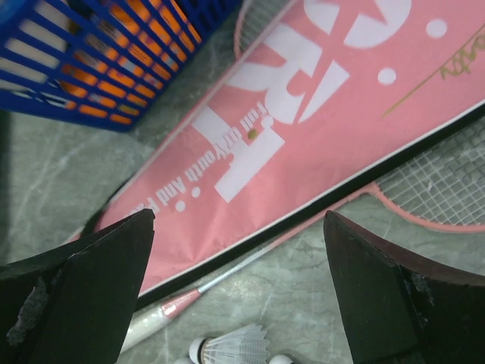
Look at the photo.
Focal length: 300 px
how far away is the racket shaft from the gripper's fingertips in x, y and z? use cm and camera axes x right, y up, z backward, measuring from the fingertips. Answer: -0.4, -7.1, -16.3
